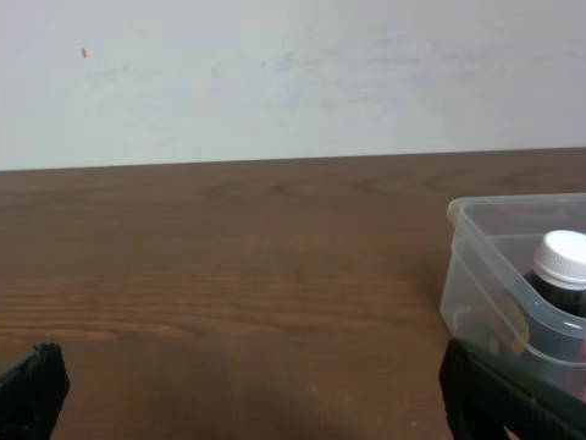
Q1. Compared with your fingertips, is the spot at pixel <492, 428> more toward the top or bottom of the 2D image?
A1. bottom

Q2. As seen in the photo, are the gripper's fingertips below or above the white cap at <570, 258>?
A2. below

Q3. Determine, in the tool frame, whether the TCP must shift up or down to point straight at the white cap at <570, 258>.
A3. down

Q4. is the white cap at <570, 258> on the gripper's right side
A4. yep

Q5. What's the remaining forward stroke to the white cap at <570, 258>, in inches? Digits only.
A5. 4.2

